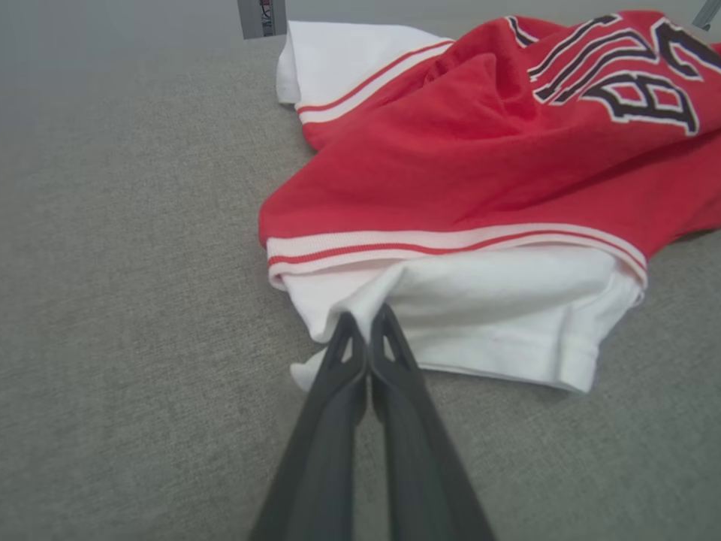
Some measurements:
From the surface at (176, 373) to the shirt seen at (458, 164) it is 14cm.
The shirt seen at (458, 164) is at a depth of 15cm.
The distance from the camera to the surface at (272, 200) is 15cm.
